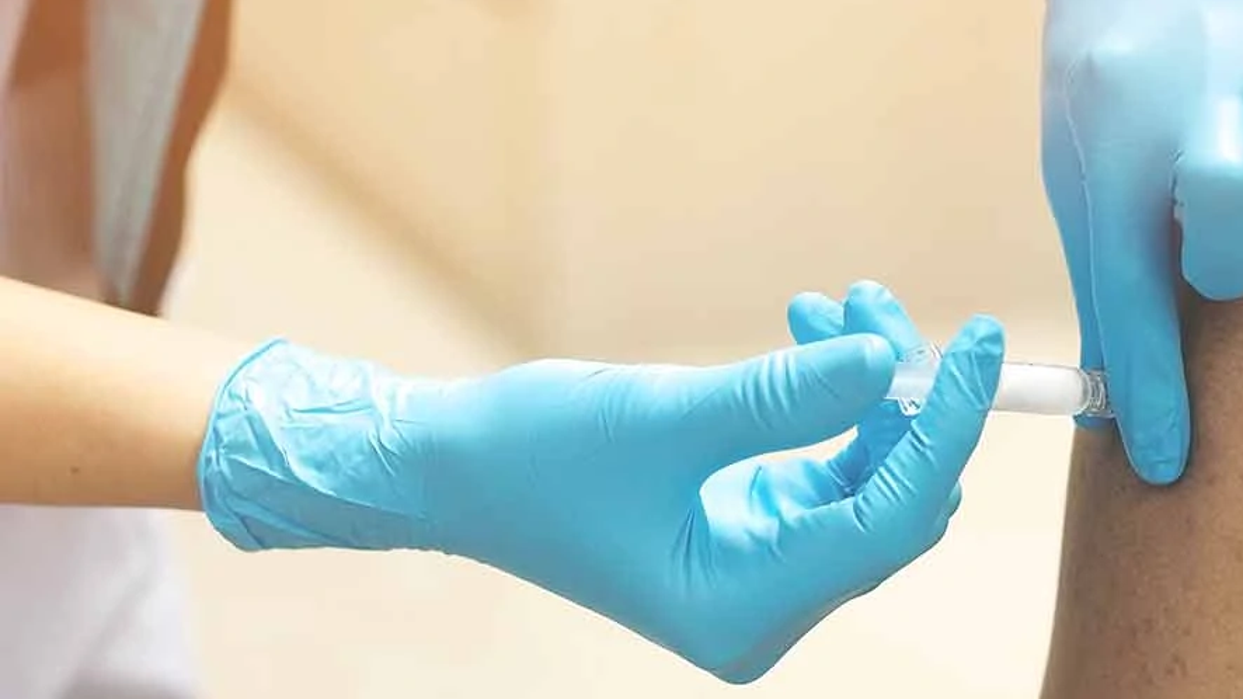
**Question:** 3 cm wide hole, the syringe pass or not
Return a boolean.
**Answer:** True

**Question:** How far is the syringe from where the picture was taken, in cm?
**Answer:** Approx. 60.0 cm.

